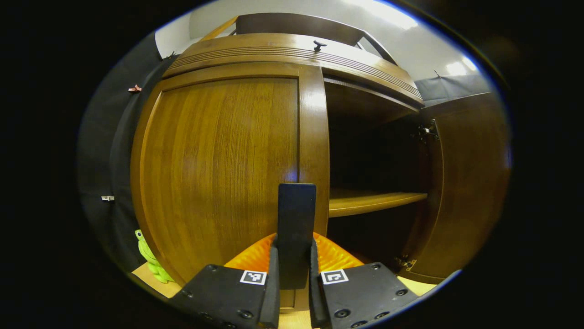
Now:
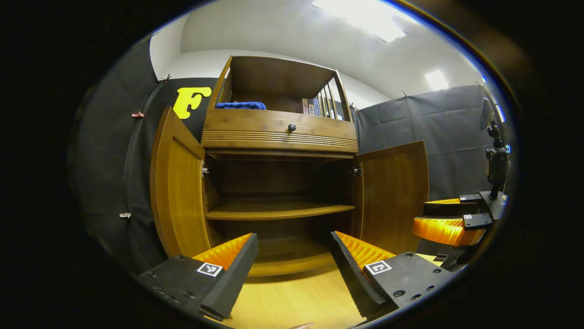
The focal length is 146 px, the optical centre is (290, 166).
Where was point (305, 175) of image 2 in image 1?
[336, 149]
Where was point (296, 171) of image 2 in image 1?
hidden
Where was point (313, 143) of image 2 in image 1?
[361, 71]
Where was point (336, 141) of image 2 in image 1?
[390, 79]
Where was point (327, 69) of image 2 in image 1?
[354, 28]
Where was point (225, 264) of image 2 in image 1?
on the gripper
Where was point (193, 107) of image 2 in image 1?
hidden
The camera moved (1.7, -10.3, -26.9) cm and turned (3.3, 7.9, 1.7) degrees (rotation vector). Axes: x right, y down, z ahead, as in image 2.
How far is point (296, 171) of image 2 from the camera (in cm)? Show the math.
Match in image 1: hidden, so can't triangulate
Depth: about 83.0 cm
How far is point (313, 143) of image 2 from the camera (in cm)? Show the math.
Match in image 1: (361, 71)
Lens distortion: too large to triangulate
Depth: about 48.6 cm
